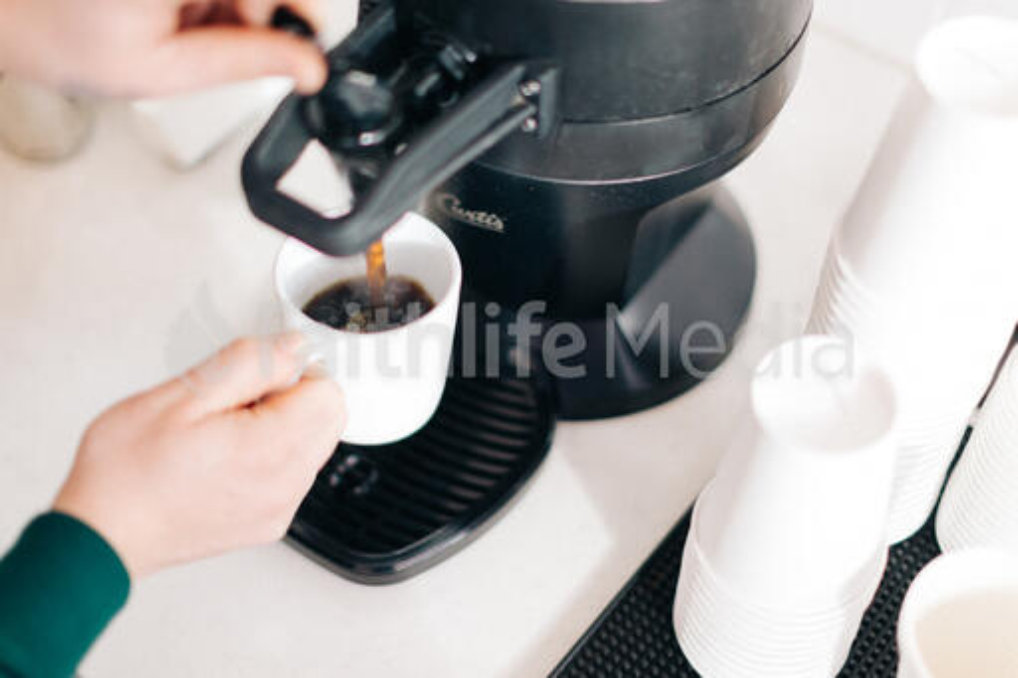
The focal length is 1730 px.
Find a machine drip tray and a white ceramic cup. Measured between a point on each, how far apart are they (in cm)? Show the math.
Machine drip tray: at (428, 482), depth ≈ 80.8 cm
White ceramic cup: at (386, 356), depth ≈ 72.8 cm
Gap in the image plane ≈ 6.1 cm
Depth gap = 80.8 - 72.8 = 8.0 cm
Total distance = √(gap in the image plane² + depth gap²) = √(6.1² + 8.0²) = 10.1 cm
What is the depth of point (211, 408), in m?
0.694
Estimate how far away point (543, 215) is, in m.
0.759
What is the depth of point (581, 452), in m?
0.851
